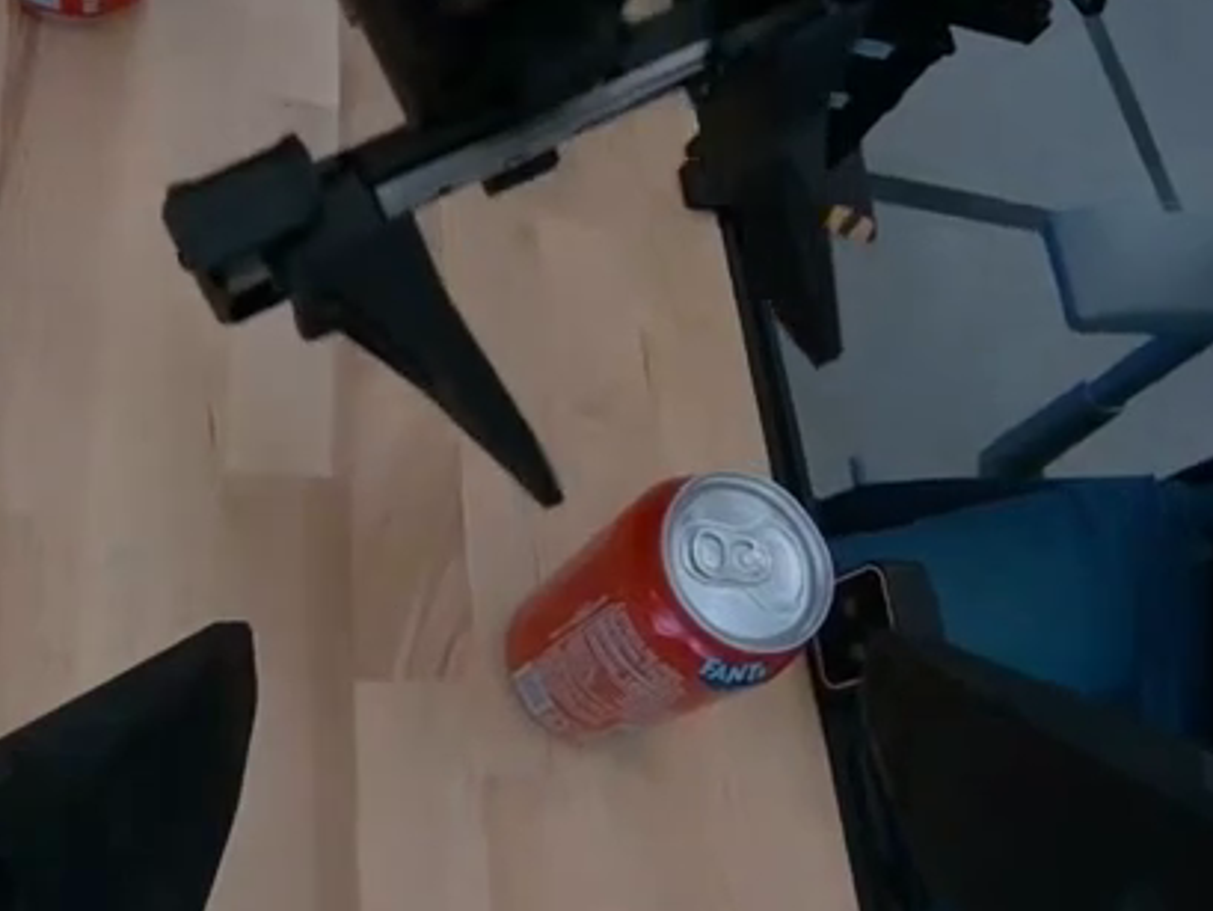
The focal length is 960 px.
the orange can at pixel (680,609), width
5.9 cm
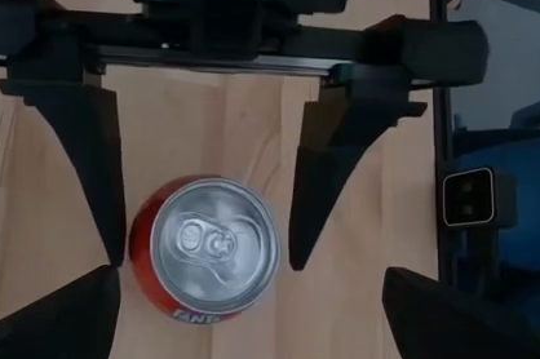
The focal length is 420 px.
the red can, width
6.0 cm
